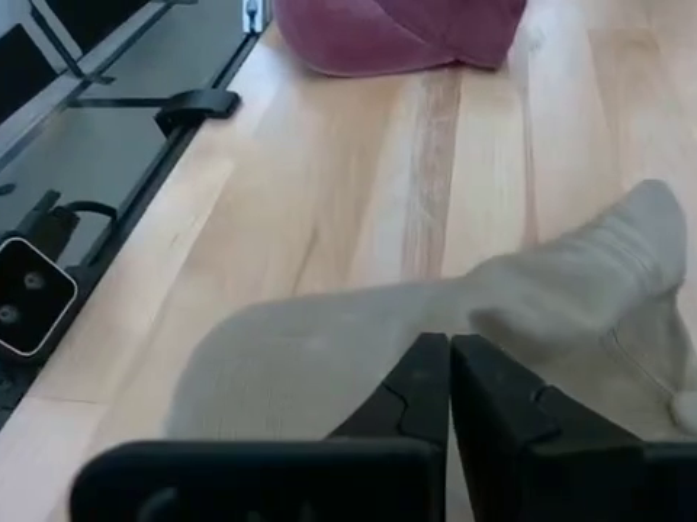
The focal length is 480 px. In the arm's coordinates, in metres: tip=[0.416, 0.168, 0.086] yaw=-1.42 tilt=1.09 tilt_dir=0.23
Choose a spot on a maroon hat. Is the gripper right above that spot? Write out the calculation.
Maroon hat: pixel (356, 36)
Going straight down, the gripper lands at: (468, 475)
Gap right in the picture ≈ -0.054 m
Gap up in the picture ≈ 0.301 m
Picture right, in the arm's axes = (cos(yaw), sin(yaw)) = (cos(-1.42), sin(-1.42)) = (0.150, -0.989)
Picture up, in the arm's axes = (-sin(yaw), cos(yaw)) = (0.989, 0.150)
Move = gap right · picture right + gap up · picture up = -0.054 · (0.150, -0.989) + 0.301 · (0.989, 0.150) = (0.290, 0.099) m
Goal = tip + move = (0.416, 0.168) + (0.290, 0.099) = (0.706, 0.267) m
Distance to move = √(0.290² + 0.099²) = 0.306 m
Lined up (within 0.02 m)? 0.306 ≥ 0.02, so no
